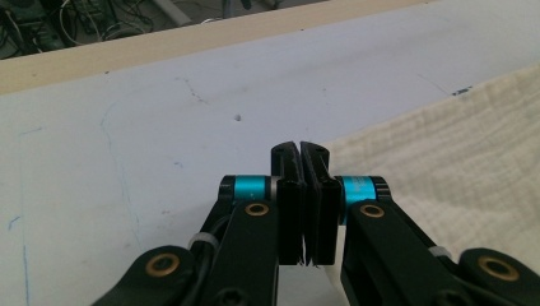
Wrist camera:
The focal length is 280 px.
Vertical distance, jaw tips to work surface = 3 in
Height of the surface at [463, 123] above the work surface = 0 in
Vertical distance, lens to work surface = 6 in
